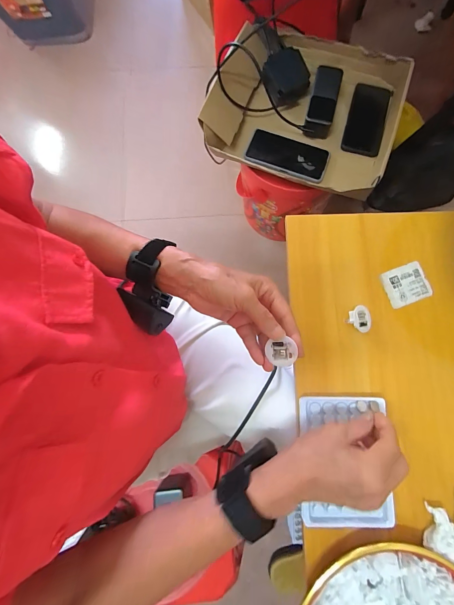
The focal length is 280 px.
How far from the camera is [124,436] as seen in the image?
283 millimetres

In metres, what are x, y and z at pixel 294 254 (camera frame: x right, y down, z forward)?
(0.100, -0.072, 0.386)

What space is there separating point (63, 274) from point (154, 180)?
3.781ft

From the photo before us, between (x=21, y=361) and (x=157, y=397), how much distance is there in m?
0.175

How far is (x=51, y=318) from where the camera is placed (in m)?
0.224

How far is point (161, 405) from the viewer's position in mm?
342

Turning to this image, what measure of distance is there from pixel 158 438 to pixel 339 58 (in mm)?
749

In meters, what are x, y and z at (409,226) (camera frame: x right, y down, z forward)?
(0.256, -0.109, 0.354)

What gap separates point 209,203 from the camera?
121.0cm

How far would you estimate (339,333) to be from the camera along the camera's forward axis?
1.218ft

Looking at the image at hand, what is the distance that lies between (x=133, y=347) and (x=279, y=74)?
56.8 centimetres

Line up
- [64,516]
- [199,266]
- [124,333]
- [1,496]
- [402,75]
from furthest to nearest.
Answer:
[402,75]
[124,333]
[199,266]
[64,516]
[1,496]

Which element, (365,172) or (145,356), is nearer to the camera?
(145,356)

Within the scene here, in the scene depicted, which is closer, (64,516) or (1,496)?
(1,496)

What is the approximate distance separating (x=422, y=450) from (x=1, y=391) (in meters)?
0.432

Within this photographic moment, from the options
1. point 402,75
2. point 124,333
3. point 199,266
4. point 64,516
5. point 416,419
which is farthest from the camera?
point 402,75

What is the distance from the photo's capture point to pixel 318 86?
53.6cm

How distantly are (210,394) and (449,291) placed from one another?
36.2 centimetres

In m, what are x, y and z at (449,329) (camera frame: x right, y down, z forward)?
(0.312, 0.034, 0.367)

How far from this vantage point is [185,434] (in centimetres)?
45.5

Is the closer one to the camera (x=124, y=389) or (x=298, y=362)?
(x=124, y=389)

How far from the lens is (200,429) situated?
447mm

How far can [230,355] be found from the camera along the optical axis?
1.330ft
